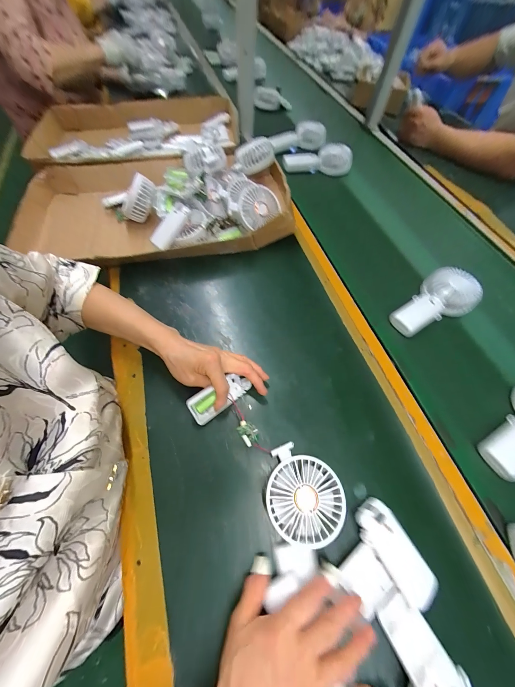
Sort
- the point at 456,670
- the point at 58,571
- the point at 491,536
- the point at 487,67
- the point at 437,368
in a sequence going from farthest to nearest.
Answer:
the point at 487,67, the point at 437,368, the point at 491,536, the point at 456,670, the point at 58,571

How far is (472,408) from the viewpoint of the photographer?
1.290 ft

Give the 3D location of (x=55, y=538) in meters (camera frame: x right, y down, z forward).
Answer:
(-0.152, 0.146, 0.184)

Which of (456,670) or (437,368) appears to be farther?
(437,368)

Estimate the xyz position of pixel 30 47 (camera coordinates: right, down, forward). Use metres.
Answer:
(-0.593, -0.774, 0.639)

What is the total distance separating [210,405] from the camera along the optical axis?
341 mm

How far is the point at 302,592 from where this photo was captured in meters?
0.244

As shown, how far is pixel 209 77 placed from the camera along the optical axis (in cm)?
105.7

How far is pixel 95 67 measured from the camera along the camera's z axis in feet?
2.787

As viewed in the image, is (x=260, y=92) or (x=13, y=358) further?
(x=260, y=92)

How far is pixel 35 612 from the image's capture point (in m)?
0.175

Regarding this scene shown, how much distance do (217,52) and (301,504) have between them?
1.749 m

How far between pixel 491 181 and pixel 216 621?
1311 mm

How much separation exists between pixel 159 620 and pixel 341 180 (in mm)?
922

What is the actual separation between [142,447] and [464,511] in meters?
0.421

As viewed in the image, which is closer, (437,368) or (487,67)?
(437,368)

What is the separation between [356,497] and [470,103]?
1762mm

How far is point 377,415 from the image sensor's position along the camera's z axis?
0.352m

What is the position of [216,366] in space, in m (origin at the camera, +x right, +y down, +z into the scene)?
(-0.052, 0.029, 0.307)

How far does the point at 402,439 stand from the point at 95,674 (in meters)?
1.147

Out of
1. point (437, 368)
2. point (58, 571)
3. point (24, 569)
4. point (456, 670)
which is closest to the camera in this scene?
point (24, 569)

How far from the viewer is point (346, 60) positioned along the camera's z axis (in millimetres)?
1164

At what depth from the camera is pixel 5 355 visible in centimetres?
19.7
